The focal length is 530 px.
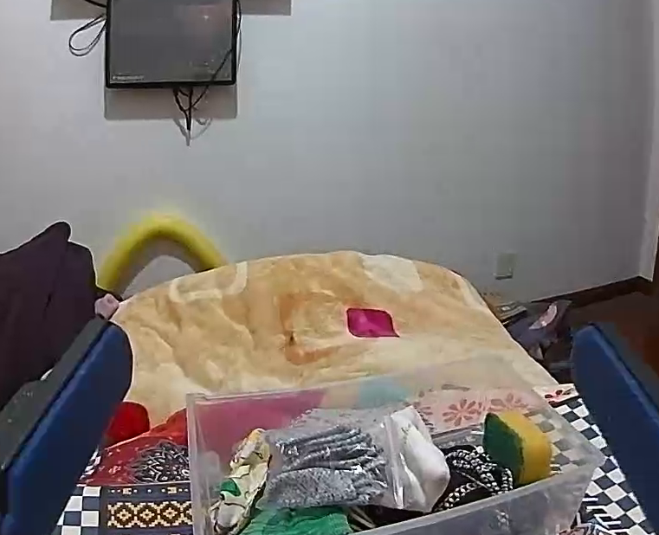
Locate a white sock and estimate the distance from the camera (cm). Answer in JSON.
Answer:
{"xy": [423, 459], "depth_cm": 30.3}

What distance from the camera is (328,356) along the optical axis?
80.8 cm

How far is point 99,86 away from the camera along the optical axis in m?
1.429

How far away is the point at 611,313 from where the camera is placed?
2.121m

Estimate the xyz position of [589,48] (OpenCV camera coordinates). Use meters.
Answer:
(1.062, -0.859, 1.843)

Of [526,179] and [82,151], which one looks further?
[526,179]

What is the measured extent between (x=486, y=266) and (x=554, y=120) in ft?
2.079

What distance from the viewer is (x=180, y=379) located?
31.00 inches

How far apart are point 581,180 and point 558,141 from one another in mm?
218

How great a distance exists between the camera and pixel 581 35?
71.57 inches

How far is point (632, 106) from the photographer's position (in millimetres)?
1991

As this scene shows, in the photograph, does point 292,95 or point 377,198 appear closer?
point 292,95

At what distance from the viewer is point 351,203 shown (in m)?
1.766

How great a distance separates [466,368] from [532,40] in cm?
174.0

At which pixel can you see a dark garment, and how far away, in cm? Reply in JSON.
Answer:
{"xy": [24, 307], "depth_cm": 83.1}

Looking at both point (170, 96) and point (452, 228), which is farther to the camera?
point (452, 228)

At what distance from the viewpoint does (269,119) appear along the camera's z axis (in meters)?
1.606

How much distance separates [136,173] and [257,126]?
40.8 centimetres

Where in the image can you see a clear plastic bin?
(561, 489)

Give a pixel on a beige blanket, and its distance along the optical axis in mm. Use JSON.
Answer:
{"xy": [319, 316], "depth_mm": 911}

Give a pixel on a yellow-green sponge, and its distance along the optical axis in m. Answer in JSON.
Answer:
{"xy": [518, 446], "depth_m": 0.341}

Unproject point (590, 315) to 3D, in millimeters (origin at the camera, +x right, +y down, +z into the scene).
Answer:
(1121, 244, 2121)
